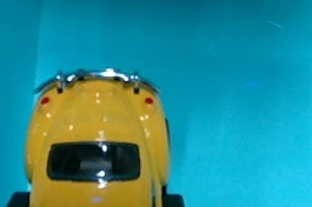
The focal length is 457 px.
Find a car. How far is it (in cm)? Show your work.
Position in the image: (94, 200)
Opposite edges: (30, 205), (163, 204)
Size in pixels = √((163 - 30)² + (205 - 204)²) = 133 px
Actual size ≈ 4.0 cm
Distance = focal length × actual size / size in pixels = 457 × 4.0 / 133 = 13.7 cm
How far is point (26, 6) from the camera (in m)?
0.21
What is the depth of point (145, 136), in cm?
14.6
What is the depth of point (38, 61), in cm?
21.8
